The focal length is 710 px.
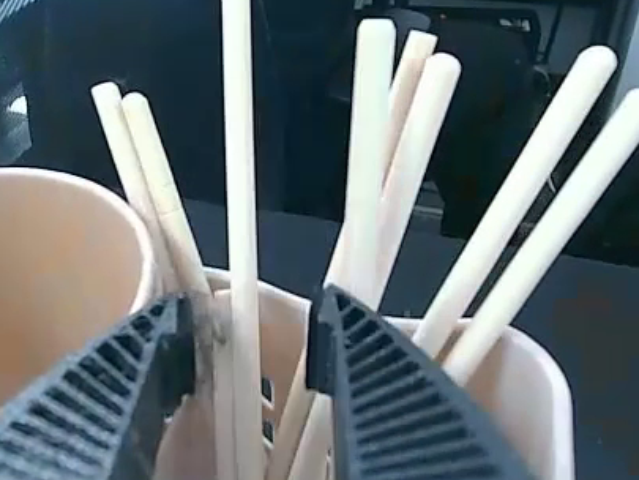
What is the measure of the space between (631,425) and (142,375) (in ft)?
0.824

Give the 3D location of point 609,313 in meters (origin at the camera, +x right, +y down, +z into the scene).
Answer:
(0.130, 0.032, 0.345)

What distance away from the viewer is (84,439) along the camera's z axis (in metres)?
0.092

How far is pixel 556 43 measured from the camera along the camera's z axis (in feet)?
5.511

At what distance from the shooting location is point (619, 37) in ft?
5.005

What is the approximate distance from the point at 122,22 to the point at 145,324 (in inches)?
20.86

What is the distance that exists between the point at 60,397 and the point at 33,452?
0.011m

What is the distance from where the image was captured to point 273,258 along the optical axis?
0.393 meters

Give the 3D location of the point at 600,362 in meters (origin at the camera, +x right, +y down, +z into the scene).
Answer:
(0.118, 0.051, 0.325)

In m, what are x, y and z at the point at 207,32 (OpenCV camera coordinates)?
(-0.092, -0.172, 0.577)

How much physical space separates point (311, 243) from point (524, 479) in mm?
314

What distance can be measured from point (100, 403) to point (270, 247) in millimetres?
301

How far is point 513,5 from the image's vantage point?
5.375 ft

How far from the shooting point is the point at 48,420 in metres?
0.094

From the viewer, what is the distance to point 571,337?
336 millimetres

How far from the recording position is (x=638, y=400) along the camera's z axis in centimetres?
31.1

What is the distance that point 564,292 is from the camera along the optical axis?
0.357 meters

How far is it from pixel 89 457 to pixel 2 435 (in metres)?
0.012
